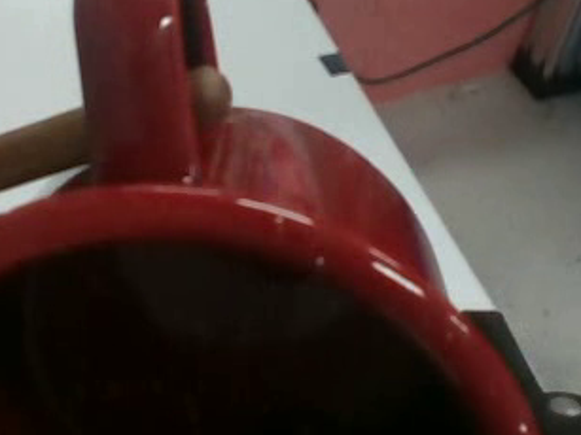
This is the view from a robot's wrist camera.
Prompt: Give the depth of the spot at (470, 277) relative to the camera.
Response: 0.6 m

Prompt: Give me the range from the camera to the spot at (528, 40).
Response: 1.5 m

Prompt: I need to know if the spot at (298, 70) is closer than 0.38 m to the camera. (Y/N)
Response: N

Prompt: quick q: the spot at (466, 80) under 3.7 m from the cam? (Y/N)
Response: Y

